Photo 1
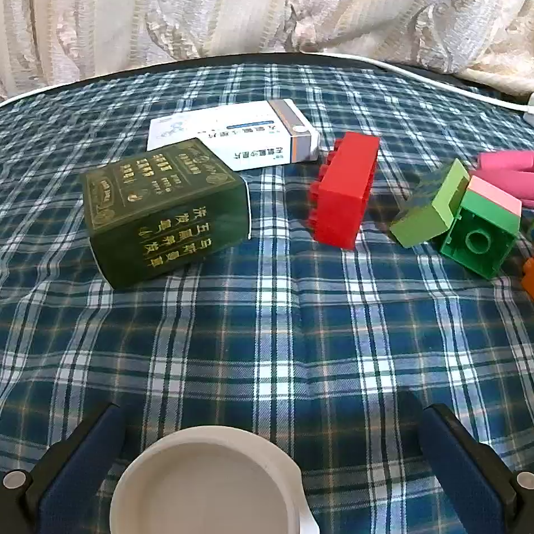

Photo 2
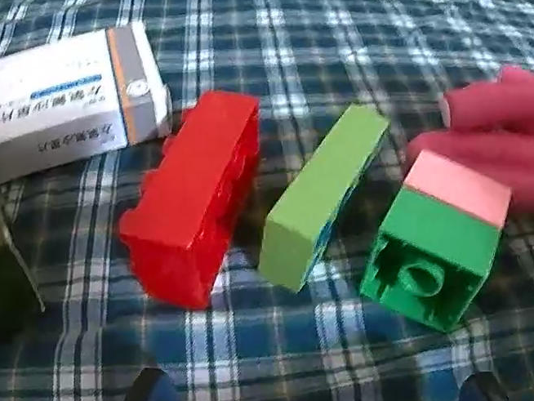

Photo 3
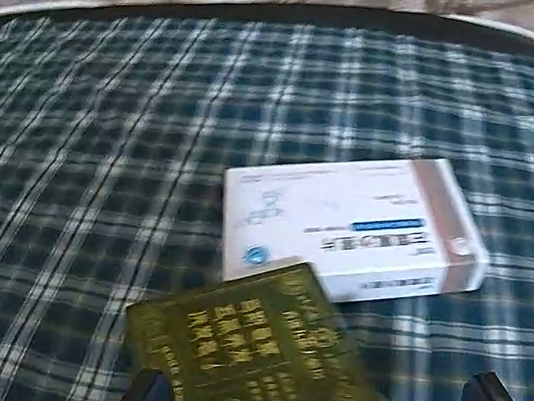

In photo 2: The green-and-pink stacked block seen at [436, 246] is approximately 0.03m in width.
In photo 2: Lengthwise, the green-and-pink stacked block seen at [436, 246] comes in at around 0.05m.
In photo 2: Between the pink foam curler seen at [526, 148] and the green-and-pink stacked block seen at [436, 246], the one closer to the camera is the green-and-pink stacked block.
